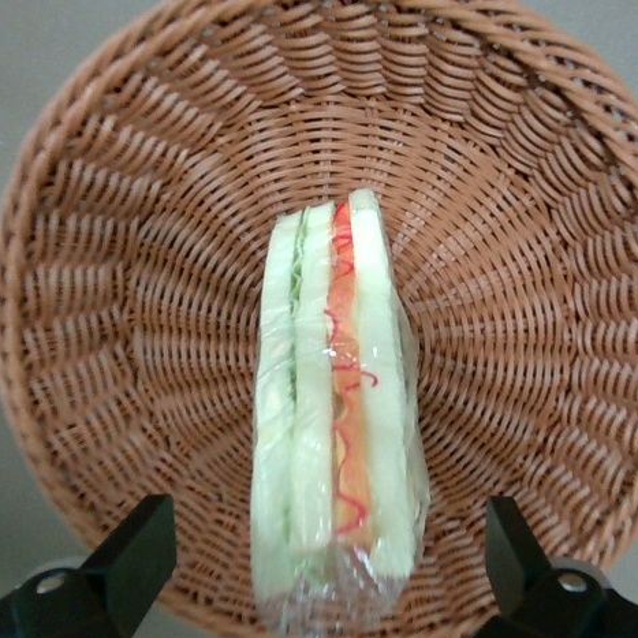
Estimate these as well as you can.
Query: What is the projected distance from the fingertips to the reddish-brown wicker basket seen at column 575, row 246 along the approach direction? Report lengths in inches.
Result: 3.3
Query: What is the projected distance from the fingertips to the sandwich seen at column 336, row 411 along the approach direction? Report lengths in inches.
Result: 0.5
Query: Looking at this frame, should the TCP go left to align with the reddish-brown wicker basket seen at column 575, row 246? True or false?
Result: false
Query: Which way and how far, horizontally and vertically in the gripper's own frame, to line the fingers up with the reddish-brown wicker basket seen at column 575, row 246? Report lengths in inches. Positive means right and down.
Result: 4.0, -3.1
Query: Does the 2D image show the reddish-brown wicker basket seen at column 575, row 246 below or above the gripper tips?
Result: above
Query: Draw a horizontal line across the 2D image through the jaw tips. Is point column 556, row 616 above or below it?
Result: below
